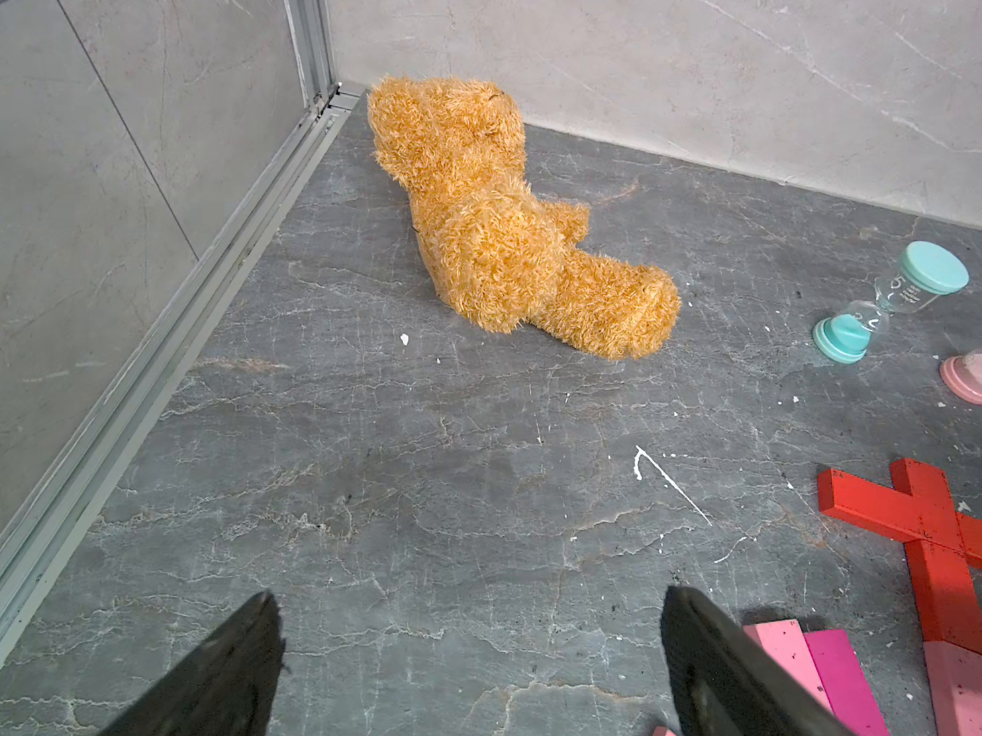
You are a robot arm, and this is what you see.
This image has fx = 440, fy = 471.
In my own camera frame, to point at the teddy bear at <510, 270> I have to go up.
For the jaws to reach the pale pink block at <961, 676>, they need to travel 0.289 meters right, 0.182 meters down and 0.096 meters forward.
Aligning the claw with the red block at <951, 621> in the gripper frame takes 0.299 meters right and 0.168 meters down.
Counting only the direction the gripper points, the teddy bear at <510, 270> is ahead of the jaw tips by 0.156 meters.
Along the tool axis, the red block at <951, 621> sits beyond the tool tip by 0.119 meters.
